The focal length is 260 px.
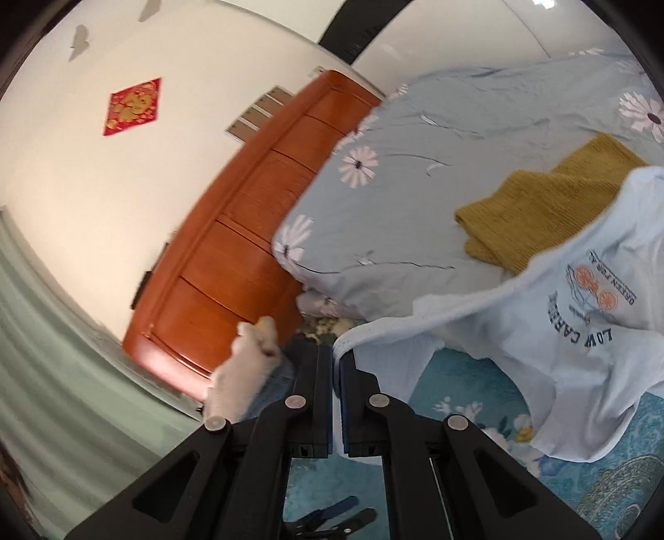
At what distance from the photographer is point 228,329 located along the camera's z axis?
2.981 feet

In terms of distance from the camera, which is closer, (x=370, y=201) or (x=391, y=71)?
(x=370, y=201)

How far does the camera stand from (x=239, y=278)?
3.011 feet

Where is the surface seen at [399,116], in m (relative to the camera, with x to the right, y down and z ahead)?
(0.249, -0.624, 0.764)

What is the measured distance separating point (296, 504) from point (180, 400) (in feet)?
2.768

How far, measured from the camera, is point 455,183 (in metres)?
0.592

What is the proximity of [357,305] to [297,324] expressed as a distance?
489mm

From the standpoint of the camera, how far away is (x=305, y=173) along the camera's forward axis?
0.969 metres

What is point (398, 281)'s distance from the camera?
489 mm

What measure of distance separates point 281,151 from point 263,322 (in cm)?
75.7

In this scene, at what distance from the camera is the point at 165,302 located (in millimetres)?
852

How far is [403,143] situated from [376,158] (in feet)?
0.346

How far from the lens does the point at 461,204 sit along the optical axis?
525 mm

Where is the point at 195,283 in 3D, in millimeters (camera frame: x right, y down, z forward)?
(-520, -10, 879)

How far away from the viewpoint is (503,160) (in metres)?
0.469

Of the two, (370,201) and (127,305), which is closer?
(370,201)

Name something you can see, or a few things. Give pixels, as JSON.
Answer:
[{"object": "T-shirt", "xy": [581, 324]}]

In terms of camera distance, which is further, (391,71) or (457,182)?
(391,71)
